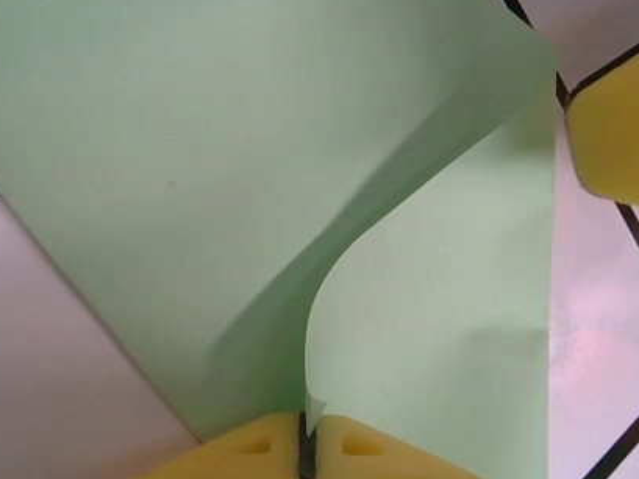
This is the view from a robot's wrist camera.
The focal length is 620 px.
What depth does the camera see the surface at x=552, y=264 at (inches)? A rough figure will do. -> around 5 in
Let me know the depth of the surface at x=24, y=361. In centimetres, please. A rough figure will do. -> around 8 cm
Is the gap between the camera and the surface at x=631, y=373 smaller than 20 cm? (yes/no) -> yes
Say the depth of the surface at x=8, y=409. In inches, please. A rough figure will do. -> around 3 in
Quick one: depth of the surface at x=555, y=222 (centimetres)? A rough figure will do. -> around 13 cm
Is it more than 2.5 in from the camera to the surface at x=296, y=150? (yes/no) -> yes
